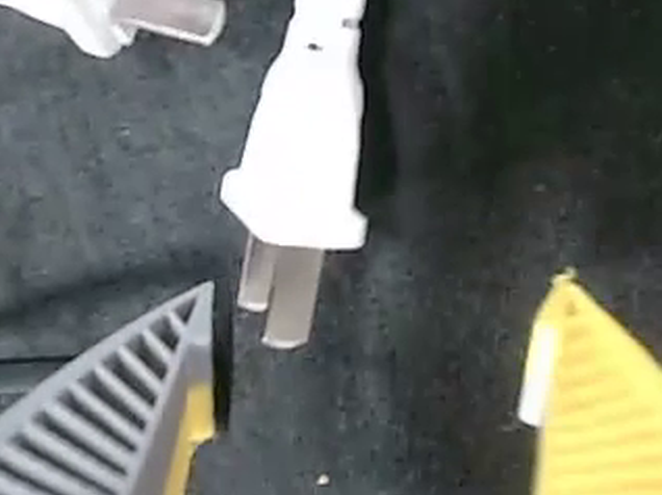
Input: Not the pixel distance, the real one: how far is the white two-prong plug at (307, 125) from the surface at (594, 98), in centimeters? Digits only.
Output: 3.9
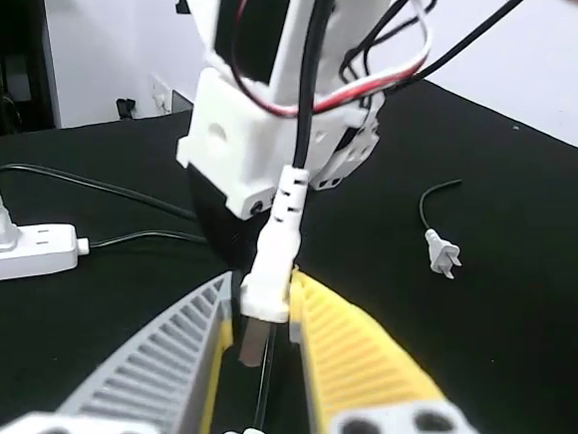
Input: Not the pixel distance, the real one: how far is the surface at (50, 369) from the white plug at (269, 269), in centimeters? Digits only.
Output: 17.1
